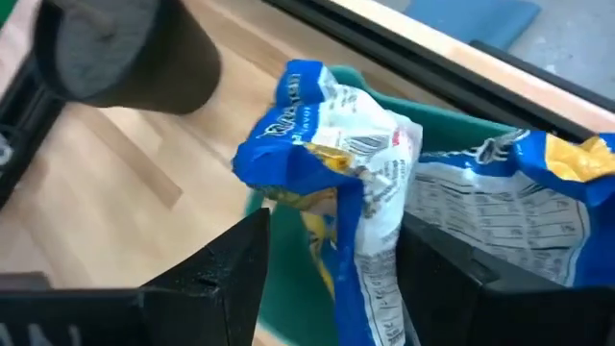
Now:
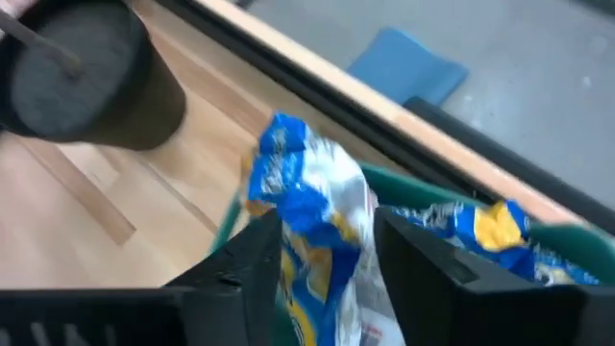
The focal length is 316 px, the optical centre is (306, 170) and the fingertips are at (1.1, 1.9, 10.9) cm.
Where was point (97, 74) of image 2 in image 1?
[127, 33]
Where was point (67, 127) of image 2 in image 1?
[101, 90]
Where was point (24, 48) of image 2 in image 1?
[62, 14]
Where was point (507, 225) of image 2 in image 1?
[601, 156]
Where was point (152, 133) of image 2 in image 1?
[189, 95]
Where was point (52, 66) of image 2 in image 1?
[87, 30]
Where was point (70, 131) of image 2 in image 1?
[104, 93]
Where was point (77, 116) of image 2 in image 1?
[110, 77]
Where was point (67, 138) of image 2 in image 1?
[104, 102]
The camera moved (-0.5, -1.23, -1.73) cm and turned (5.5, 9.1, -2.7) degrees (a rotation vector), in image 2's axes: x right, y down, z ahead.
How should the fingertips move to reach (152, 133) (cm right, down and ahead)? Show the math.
Match in image 1: (189, 95)
Lens distortion: small
Corrected for the turn = (189, 95) rotated by (-5.5, -9.1, 2.7) degrees = (134, 115)
Parallax in x = 134 − 152 = -18 px
Pixels from centre = 134 − 306 = -172 px
Depth = (focal length × move right − pixels from centre × move ahead) / parallax = (316 × (-0.5) − (-172) × (-1.73)) / (-18) = (-158 − 297.56) / (-18) = -455.56 / (-18) = 25.3 cm
Right of the camera = (x − centre x) × depth / focal length = (152 − 306) × 25.3 / 316 = -12.3 cm
Down from the camera = (y − centre y) × depth / focal length = (133 − 170) × 25.3 / 316 = -3.0 cm
Offset = (right, down, depth) − fingertips = (-12.3, -3.0, 25.3) − (1.1, 1.9, 10.9) = (-13.4, -4.9, 14.4) cm
Between the fingers? no
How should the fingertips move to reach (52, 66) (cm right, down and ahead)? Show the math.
Match in image 1: (87, 30)
Lens distortion: small
Corrected for the turn = (87, 30) rotated by (-5.5, -9.1, 2.7) degrees = (22, 37)
Parallax in x = 22 − 52 = -30 px
Pixels from centre = 22 − 306 = -284 px
Depth = (focal length × move right − pixels from centre × move ahead) / parallax = (316 × (-0.5) − (-284) × (-1.73)) / (-30) = (-158 − 491.32) / (-30) = -649.32 / (-30) = 21.6 cm
Right of the camera ≈ -17.6 cm
Down from the camera ≈ -7.2 cm
Offset = (right, down, depth) − fingertips = (-17.6, -7.2, 21.6) − (1.1, 1.9, 10.9) = (-18.7, -9.1, 10.7) cm
Between the fingers? no
